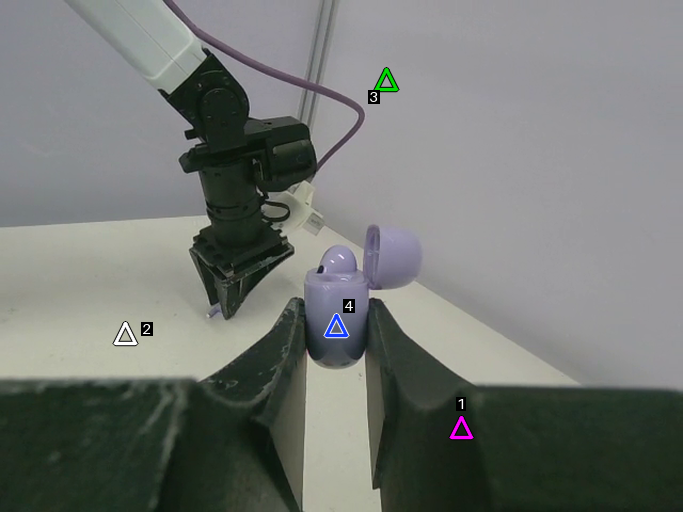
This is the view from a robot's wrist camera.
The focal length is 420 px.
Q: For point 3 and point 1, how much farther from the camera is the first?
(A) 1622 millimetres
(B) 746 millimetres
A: B
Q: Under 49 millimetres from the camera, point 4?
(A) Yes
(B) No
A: B
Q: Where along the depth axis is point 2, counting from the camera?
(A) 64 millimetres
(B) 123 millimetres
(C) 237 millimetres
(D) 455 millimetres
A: D
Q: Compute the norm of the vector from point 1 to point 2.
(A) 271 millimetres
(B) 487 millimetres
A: B
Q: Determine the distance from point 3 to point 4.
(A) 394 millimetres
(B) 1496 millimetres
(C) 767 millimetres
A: C
